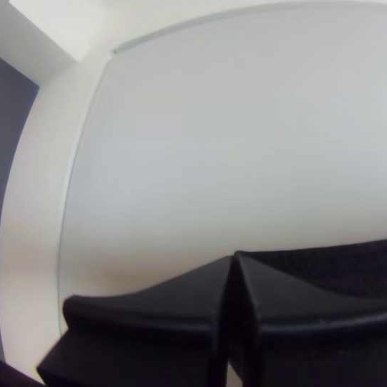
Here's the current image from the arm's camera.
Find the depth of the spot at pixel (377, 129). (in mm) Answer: The distance from the camera to the spot at pixel (377, 129) is 311 mm.
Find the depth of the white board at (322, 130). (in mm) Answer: The distance from the camera to the white board at (322, 130) is 356 mm.
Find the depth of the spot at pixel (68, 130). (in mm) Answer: The distance from the camera to the spot at pixel (68, 130) is 700 mm.
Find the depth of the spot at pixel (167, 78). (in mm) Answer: The distance from the camera to the spot at pixel (167, 78) is 555 mm.
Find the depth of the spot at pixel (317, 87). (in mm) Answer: The distance from the camera to the spot at pixel (317, 87) is 378 mm.
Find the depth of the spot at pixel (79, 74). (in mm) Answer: The distance from the camera to the spot at pixel (79, 74) is 795 mm.
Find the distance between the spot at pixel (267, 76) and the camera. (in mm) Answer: Relative to the camera, the spot at pixel (267, 76) sits at a depth of 431 mm.
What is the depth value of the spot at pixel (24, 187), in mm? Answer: The photo places the spot at pixel (24, 187) at a depth of 771 mm.
